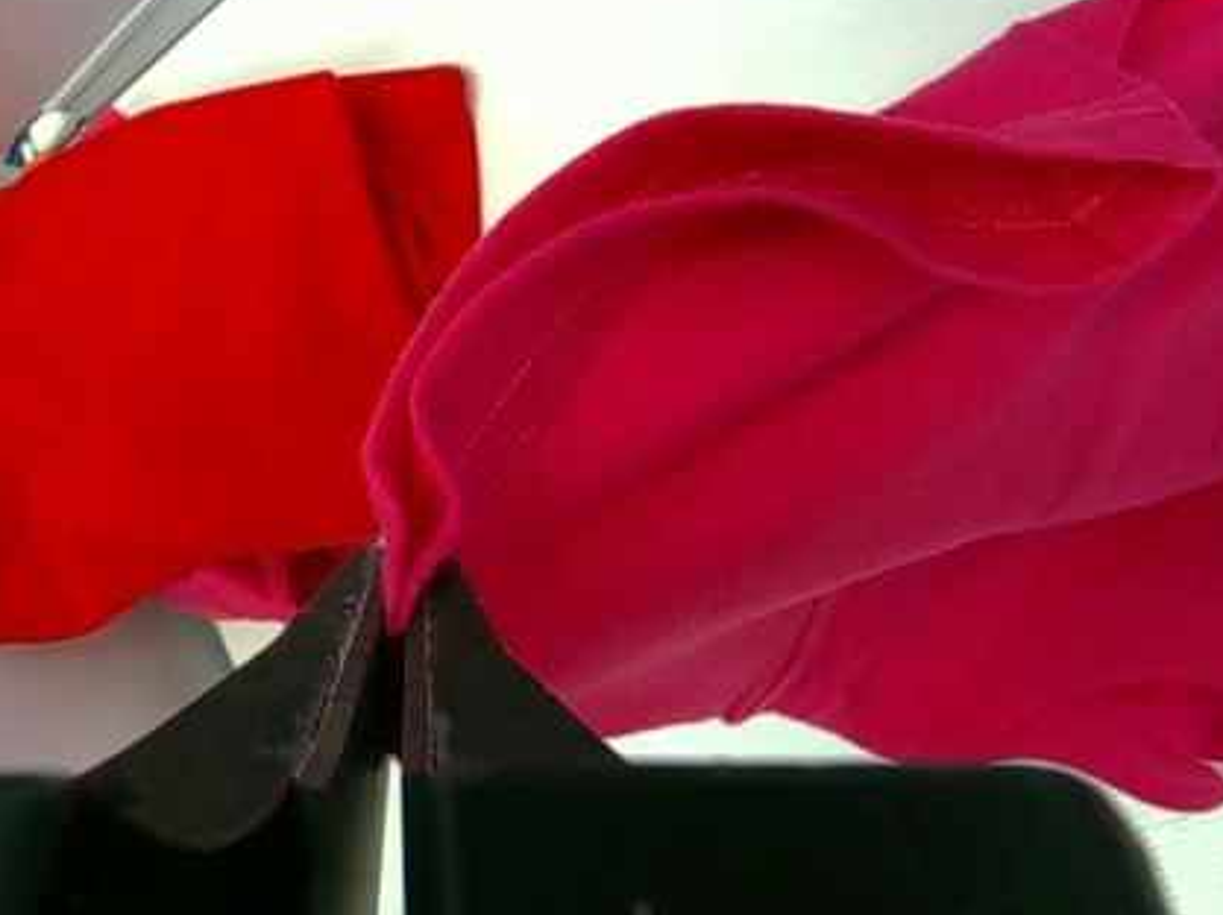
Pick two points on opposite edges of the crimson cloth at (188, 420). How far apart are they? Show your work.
Real size ≈ 19.6 cm
Opposite edges: (154, 113), (209, 605)
Size in the image = √((209 − 154)² + (605 − 113)²) = 495 px
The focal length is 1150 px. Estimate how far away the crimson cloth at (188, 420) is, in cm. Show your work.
Distance from the camera = focal length × real size / size in the image = 1150 × 19.6 / 495 = 45.5 cm
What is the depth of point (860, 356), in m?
0.185
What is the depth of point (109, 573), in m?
0.444
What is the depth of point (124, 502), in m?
0.426
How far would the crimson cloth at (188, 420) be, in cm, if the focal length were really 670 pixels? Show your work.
Distance from the camera = focal length × real size / size in the image = 670 × 19.6 / 495 = 26.5 cm
